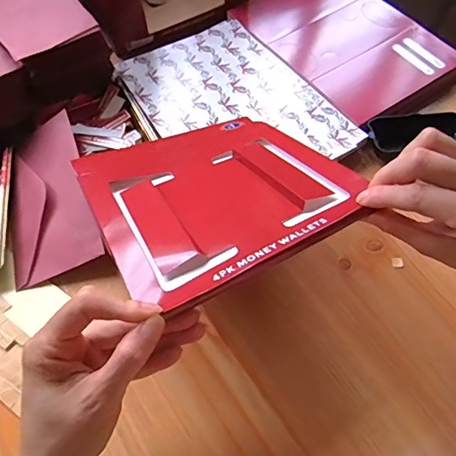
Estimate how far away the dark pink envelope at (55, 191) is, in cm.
46.0
